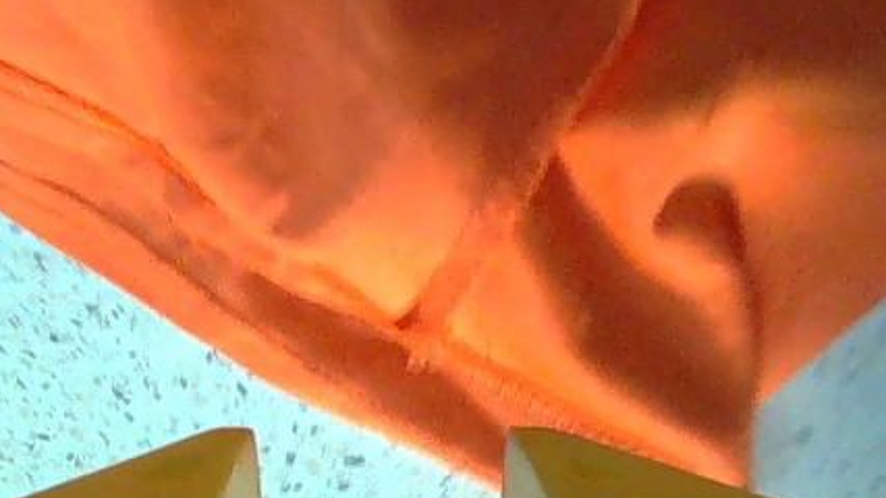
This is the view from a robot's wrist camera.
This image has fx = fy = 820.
Q1. How would the gripper need to translate, in its own coordinates, for its tips to touch the orange t-shirt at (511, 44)? [millimeters]
A1. 23mm right, 30mm up and 66mm forward to get there.

